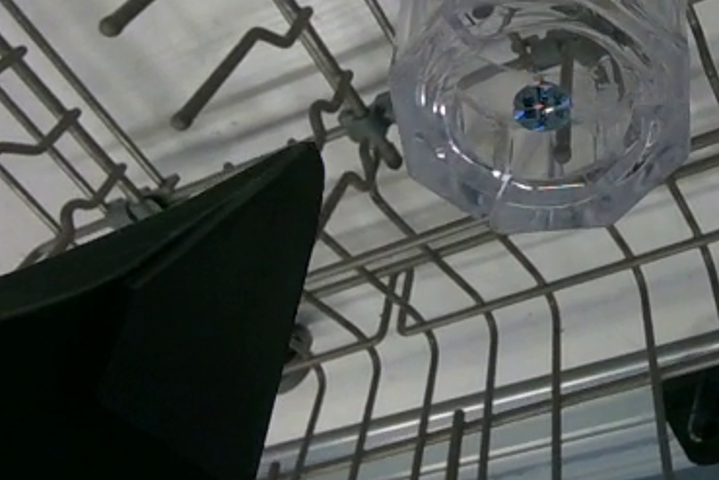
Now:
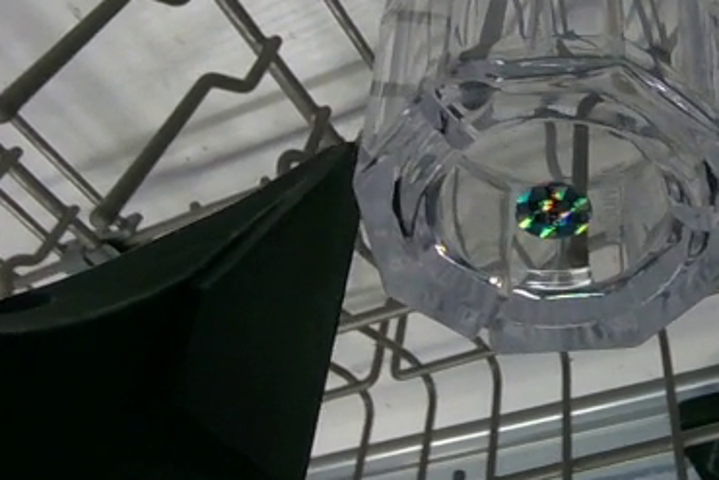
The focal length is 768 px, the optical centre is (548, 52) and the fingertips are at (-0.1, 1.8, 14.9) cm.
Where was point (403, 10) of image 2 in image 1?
out of view
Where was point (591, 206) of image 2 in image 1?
[574, 106]
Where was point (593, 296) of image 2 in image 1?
[575, 186]
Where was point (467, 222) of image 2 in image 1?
[476, 114]
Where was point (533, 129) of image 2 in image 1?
[528, 39]
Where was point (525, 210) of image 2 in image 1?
[520, 106]
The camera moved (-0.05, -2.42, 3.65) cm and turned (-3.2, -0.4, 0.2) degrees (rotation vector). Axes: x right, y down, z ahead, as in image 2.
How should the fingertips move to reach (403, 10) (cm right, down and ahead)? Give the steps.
Match in image 1: out of view, so can't triangulate
Depth ≈ 14.1 cm
Right of the camera = (x - centre x) · depth / focal length = (403 - 548) · 14.1 / 768 = -2.7 cm
Down from the camera = (y - centre y) · depth / focal length = (10 - 52) · 14.1 / 768 = -0.8 cm
From the fingertips = (right, down, depth) - fingertips = (-2.7, -0.8, 14.1) - (-0.1, 1.8, 14.9) = (-2.6, -2.6, -0.8) cm
Between the fingers? no
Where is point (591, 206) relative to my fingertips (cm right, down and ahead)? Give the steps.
Match in image 1: (574, 106)
Lens distortion: small
With the camera's turn undone = (574, 106) rotated by (3.2, 0.4, -0.2) degrees = (579, 63)
Parallax in y = 63 - 206 = -143 px
Pixels from centre = 63 - 52 = 11 px
Depth = (focal length · move down - pixels from centre · move ahead) / parallax = (768 · (-2.42) - 11 · 3.65) / (-143) = (-1858.56 - 40.15) / (-143) = -1898.71 / (-143) = 13.3 cm
Right of the camera = (x - centre x) · depth / focal length = (591 - 548) · 13.3 / 768 = 0.7 cm
Down from the camera = (y - centre y) · depth / focal length = (206 - 52) · 13.3 / 768 = 2.7 cm
From the fingertips = (right, down, depth) - fingertips = (0.7, 2.7, 13.3) - (-0.1, 1.8, 14.9) = (0.8, 0.9, -1.6) cm
Between the fingers? yes
